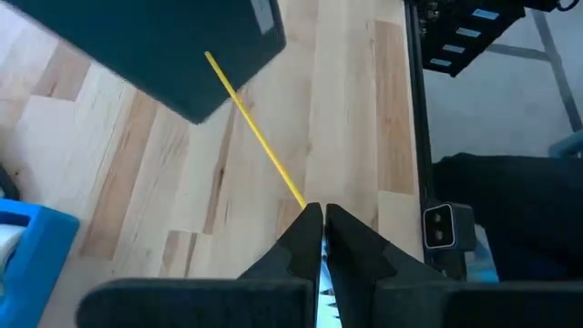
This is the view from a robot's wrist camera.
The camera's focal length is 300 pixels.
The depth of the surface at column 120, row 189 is 28 centimeters.
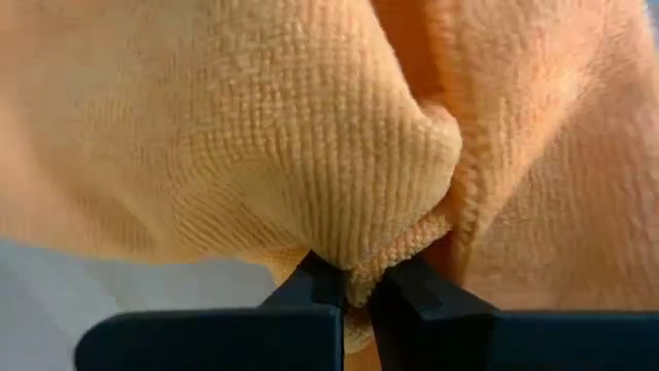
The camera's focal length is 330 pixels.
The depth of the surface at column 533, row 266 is 10 centimeters.
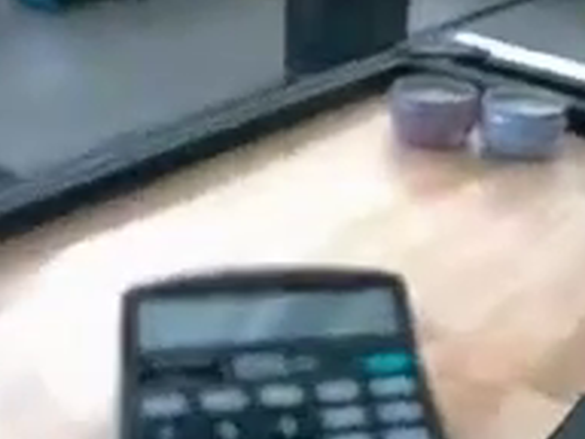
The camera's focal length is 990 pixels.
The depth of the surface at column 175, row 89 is 342 centimeters.
